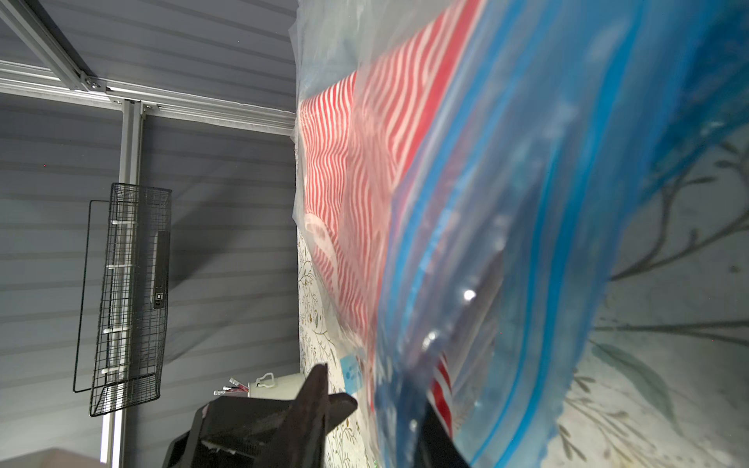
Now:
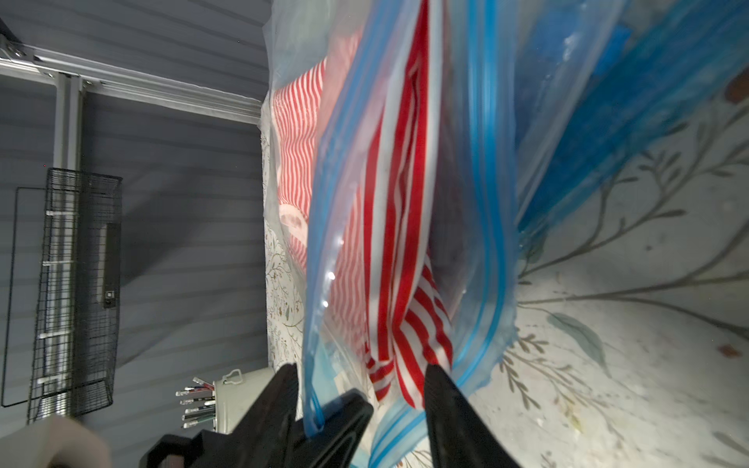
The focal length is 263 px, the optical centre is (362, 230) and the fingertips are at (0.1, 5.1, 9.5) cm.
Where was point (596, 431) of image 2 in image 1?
out of view
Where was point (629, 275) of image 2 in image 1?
[705, 305]
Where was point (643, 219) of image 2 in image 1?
[724, 232]
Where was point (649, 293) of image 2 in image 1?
[735, 330]
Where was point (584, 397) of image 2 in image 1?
[645, 456]
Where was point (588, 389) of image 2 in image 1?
[651, 446]
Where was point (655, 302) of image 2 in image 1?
[743, 342]
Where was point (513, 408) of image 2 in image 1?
[552, 454]
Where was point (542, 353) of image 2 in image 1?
[587, 393]
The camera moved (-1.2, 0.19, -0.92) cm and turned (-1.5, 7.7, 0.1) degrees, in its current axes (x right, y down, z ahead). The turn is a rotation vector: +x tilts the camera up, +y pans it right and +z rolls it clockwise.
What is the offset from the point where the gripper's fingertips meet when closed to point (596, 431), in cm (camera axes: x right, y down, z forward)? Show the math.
Same point in image 1: out of view, so can't triangulate
Depth ≈ 10.9 cm
Right of the camera ≈ 9.7 cm
Down from the camera ≈ 7.8 cm
From the fingertips = (right, down, depth) - fingertips = (9.7, 7.8, 10.9) - (0.1, 5.1, 9.5) = (9.6, 2.7, 1.4) cm
Would the fingertips close on that exact spot? no
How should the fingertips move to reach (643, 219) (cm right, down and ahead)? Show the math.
Same point in image 1: (724, 232)
Lens distortion: small
With the camera's turn undone = (724, 232) rotated by (1.5, -7.7, -0.1) degrees = (637, 225)
Shift in x = 637 - 643 = -6 px, too small to triangulate
Depth ≈ 9.8 cm
Right of the camera = (x - centre x) × depth / focal length = (643 - 362) × 9.8 / 263 = 10.5 cm
Down from the camera = (y - centre y) × depth / focal length = (219 - 230) × 9.8 / 263 = -0.4 cm
From the fingertips = (right, down, depth) - fingertips = (10.5, -0.4, 9.8) - (0.1, 5.1, 9.5) = (10.4, -5.5, 0.3) cm
Would the fingertips close on that exact spot? no
